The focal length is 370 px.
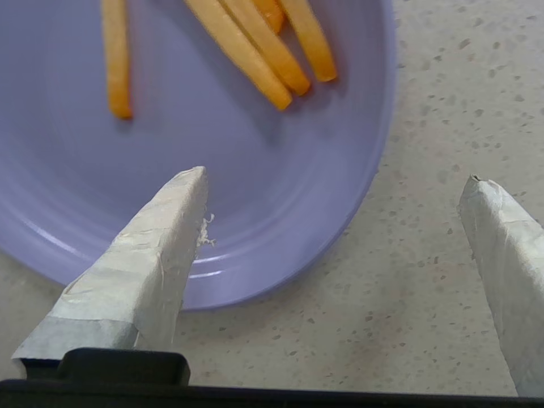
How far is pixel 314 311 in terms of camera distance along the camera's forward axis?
0.19 meters

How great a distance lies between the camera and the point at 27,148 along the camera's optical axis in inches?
6.97

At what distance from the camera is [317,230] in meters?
0.15

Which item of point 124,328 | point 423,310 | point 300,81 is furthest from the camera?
point 423,310

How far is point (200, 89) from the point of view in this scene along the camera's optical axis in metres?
0.15

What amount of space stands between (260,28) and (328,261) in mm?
108

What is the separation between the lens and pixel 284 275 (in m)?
0.15

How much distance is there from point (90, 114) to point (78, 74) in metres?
0.02

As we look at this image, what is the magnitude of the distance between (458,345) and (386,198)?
94 millimetres

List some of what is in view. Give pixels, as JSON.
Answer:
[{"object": "plate", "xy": [174, 170]}]

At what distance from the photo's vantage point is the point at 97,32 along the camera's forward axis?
0.500ft

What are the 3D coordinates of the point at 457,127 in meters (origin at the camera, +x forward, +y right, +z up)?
(0.139, 0.074, 0.030)

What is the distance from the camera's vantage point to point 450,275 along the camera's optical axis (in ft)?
0.55

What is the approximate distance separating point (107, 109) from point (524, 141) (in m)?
0.17

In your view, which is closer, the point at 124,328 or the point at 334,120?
the point at 124,328

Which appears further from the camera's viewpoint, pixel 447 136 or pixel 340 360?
pixel 340 360

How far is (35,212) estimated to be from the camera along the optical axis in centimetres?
18.3

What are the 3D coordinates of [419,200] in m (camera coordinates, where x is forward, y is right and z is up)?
(0.156, 0.065, 0.001)
